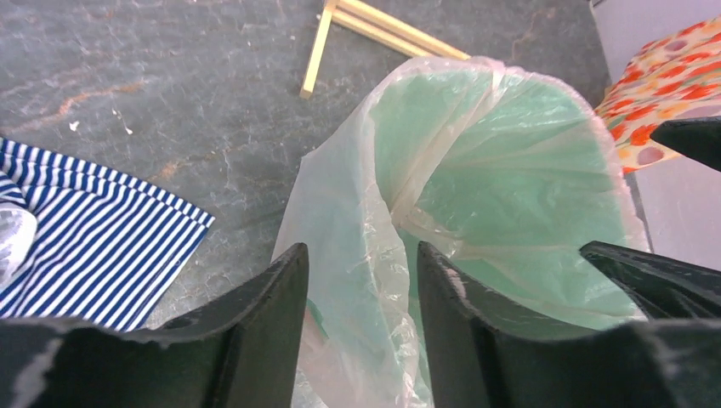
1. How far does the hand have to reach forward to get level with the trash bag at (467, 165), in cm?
18.0cm.
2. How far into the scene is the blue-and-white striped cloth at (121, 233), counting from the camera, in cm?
36.0cm.
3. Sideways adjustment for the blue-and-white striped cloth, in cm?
Left 23.9cm.
